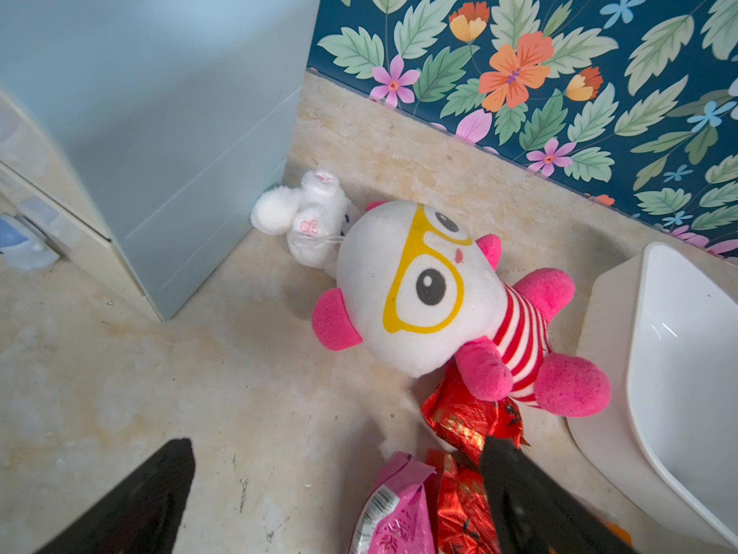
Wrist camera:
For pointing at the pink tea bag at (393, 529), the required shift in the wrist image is down.
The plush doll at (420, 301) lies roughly 10.9 cm from the fingertips.
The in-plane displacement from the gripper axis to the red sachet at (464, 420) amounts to 8.5 cm to the right and 9.5 cm down.
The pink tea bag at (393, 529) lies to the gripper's right.
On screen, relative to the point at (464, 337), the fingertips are lower.
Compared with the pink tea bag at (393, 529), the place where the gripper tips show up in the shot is higher.
